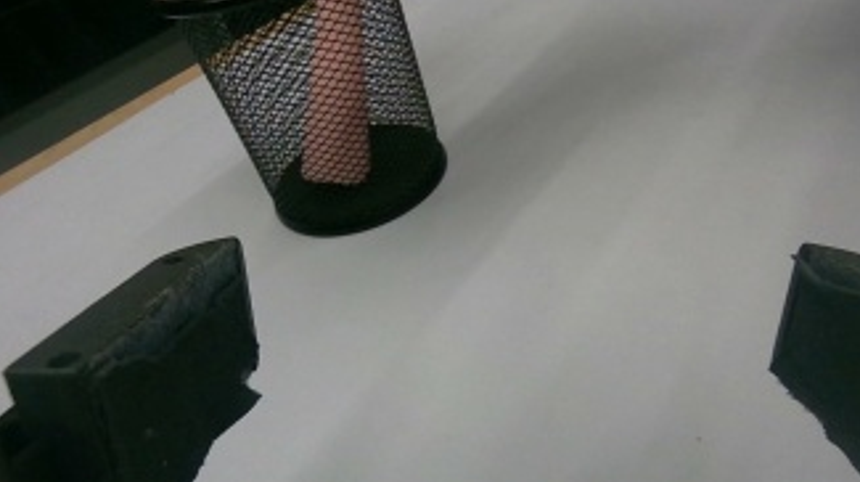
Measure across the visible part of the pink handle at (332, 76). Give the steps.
Physical size ~ 2.0 cm
Opposite edges: (311, 75), (366, 80)
Apparent size = sqrt((366 - 311)**2 + (80 - 75)**2) = 55 px
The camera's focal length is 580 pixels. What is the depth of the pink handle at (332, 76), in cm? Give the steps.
Depth = focal length * physical size / apparent size = 580 * 2.0 / 55 = 21.1 cm
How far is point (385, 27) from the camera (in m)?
0.215
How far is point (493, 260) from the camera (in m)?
0.214
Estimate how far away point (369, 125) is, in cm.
23.3
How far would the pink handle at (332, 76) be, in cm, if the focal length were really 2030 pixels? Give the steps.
Depth = focal length * physical size / apparent size = 2030 * 2.0 / 55 = 73.8 cm
